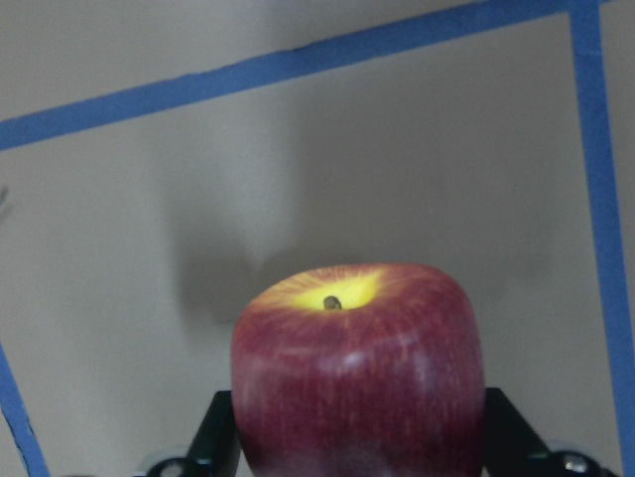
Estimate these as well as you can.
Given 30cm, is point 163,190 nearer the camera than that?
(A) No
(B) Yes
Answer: B
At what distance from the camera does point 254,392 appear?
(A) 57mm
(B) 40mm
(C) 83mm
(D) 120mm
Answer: D
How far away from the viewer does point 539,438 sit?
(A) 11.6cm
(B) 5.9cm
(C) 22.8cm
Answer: A
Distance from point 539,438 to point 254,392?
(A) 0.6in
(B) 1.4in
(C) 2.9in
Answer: C
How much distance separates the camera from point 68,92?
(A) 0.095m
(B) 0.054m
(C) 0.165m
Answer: C
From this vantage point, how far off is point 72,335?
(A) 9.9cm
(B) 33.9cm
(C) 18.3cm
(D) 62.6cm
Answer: C
